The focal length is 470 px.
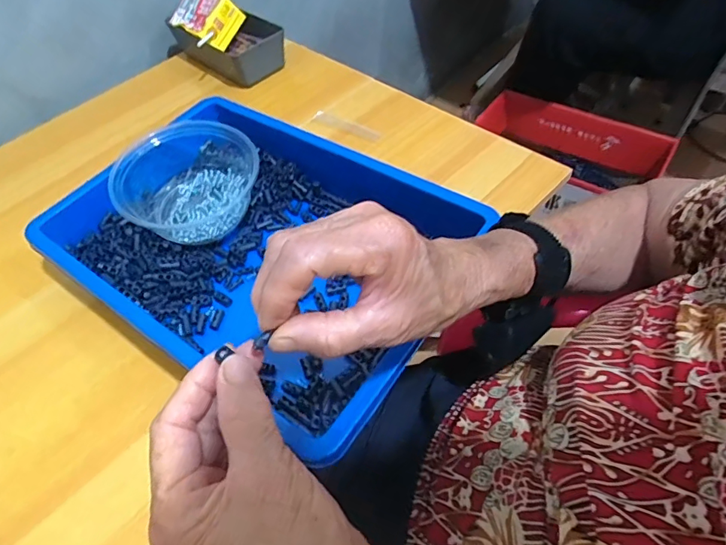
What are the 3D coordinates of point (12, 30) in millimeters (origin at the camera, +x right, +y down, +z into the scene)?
(-439, -303, 592)

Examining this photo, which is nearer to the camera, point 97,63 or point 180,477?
point 180,477

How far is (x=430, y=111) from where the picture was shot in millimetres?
592

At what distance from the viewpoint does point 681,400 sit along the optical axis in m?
0.22

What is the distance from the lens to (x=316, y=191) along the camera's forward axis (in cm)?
50.3

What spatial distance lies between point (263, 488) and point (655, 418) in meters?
0.19

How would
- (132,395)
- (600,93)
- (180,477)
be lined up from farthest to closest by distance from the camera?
(600,93) → (132,395) → (180,477)

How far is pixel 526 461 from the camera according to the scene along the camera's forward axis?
0.921 ft

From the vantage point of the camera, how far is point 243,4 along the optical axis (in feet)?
2.91

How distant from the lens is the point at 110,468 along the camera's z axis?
0.36 m

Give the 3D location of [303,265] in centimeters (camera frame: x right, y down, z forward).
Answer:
(-2.7, -0.3, 21.5)

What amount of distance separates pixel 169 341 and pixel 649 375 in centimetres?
30.9

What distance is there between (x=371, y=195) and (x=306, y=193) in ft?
0.29

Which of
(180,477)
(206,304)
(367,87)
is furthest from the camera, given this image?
(367,87)

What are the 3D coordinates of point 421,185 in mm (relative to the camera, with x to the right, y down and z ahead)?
(52, -77, 421)

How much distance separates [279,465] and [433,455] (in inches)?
6.01

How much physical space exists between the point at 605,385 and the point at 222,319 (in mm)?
310

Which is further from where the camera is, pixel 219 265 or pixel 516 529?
pixel 219 265

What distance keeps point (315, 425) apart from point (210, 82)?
535mm

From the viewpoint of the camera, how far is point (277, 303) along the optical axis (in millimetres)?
223

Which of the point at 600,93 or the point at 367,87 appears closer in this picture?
the point at 367,87

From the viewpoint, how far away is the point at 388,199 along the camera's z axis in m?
0.44

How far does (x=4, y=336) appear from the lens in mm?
446
